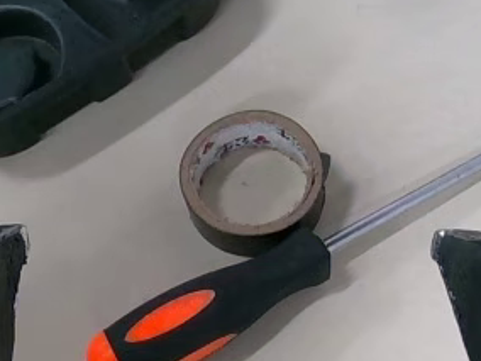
grip width for the tape roll: 2 inches
the tape roll camera distance: 10 inches
